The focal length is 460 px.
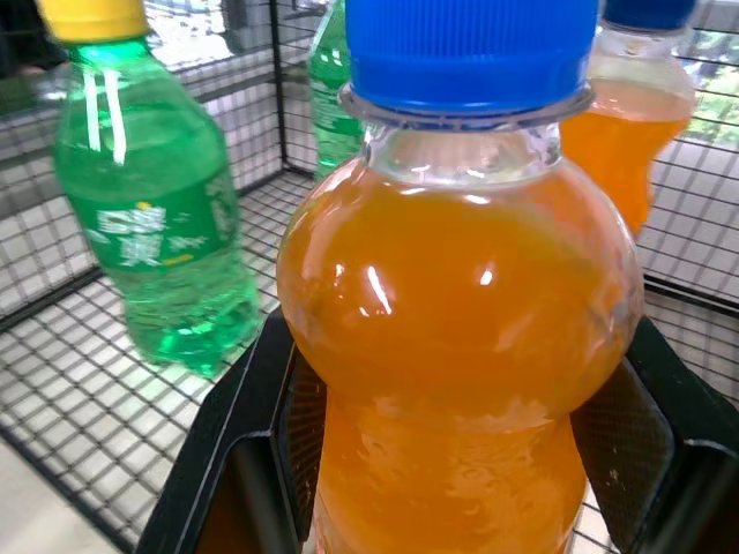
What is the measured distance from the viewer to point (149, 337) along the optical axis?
0.204 meters

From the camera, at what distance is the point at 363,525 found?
8.7 centimetres

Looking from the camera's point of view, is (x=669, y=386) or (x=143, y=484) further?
(x=143, y=484)

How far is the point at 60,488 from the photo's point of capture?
0.175 meters

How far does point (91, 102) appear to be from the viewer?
6.08 inches

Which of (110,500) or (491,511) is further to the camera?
(110,500)

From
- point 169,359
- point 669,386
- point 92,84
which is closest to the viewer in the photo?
point 669,386

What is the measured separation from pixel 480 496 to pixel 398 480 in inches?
0.56

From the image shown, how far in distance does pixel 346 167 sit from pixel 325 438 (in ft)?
0.153

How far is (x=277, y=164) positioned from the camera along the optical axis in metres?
0.405

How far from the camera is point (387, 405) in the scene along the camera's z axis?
0.207ft

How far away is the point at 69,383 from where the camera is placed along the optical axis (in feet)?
0.700

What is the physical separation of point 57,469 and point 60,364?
6.0 centimetres

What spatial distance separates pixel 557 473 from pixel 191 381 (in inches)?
7.14

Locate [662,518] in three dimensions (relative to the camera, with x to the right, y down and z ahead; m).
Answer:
(0.040, 0.033, 0.060)

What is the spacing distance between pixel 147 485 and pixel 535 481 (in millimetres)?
160

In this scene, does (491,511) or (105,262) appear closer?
(491,511)

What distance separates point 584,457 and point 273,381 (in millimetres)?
54

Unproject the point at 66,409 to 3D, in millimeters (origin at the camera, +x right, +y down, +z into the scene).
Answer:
(-134, 60, 203)

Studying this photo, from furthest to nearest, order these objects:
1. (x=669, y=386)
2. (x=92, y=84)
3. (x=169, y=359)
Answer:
(x=169, y=359) > (x=92, y=84) > (x=669, y=386)

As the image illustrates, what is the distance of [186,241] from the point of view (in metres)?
0.182

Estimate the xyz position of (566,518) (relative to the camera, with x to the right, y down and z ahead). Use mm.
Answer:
(38, 46, 86)

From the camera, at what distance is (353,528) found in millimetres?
90
